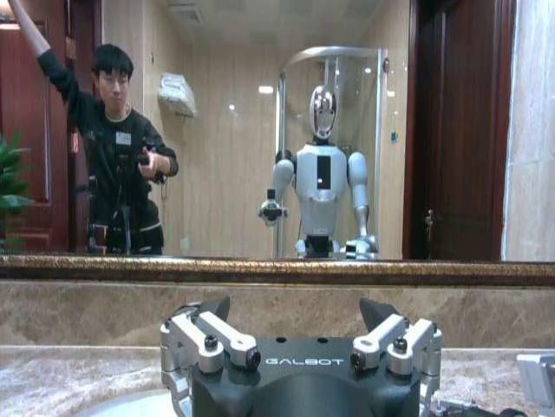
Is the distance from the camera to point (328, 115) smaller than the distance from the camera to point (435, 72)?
Yes
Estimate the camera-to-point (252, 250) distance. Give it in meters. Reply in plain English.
2.54 meters, roughly.
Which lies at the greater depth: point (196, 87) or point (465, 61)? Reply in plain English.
It's point (196, 87).
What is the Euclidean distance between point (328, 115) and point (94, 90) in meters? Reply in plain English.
Best guess: 1.26 meters.
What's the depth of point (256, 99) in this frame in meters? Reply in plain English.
2.90 meters, roughly.
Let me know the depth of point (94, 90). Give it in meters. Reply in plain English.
Point (94, 90) sits about 1.52 meters away.
